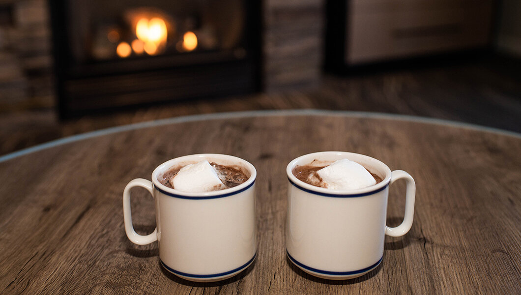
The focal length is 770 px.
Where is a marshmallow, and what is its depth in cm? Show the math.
Pixel: (346, 175)
Endpoints: (317, 173), (374, 178)
Size in pixels = sqrt((374 - 317)^2 + (178 - 173)^2) = 57 px
True size ≈ 4.6 cm
Depth = focal length * true size / size in pixels = 770 * 4.6 / 57 = 62.1 cm
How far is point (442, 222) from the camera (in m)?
0.720
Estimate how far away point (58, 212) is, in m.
0.744
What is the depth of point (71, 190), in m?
0.792
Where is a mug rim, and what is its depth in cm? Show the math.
Pixel: (203, 194)
Endpoints: (152, 179), (256, 175)
Size in pixels = sqrt((256 - 152)^2 + (179 - 175)^2) = 104 px
True size ≈ 8.2 cm
Depth = focal length * true size / size in pixels = 770 * 8.2 / 104 = 60.7 cm
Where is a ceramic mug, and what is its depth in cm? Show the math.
Pixel: (200, 223)
Endpoints: (123, 193), (256, 244)
Size in pixels = sqrt((256 - 123)^2 + (244 - 193)^2) = 142 px
True size ≈ 11.3 cm
Depth = focal length * true size / size in pixels = 770 * 11.3 / 142 = 61.3 cm
